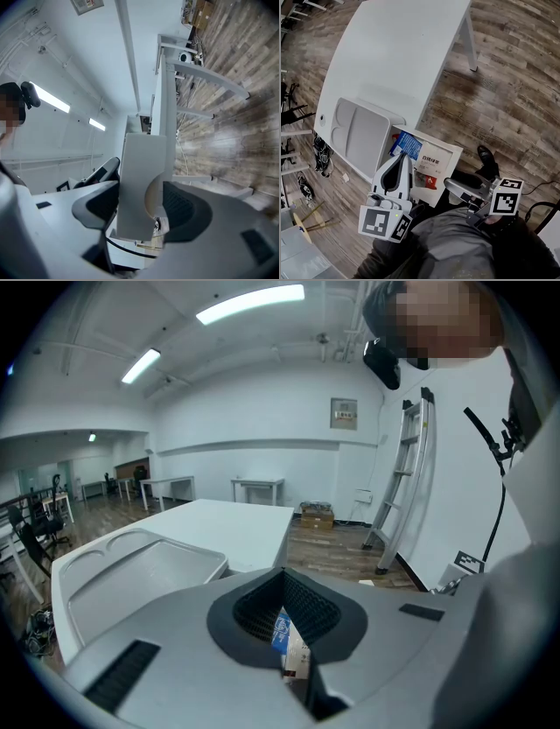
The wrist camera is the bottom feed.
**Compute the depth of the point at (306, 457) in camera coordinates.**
2267 millimeters

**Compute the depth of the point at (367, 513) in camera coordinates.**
2114 millimeters

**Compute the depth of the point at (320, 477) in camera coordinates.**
2297 millimeters

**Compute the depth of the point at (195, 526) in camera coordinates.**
416 millimeters

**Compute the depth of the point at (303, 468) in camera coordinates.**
2323 millimeters

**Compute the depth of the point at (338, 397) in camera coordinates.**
1789 millimeters

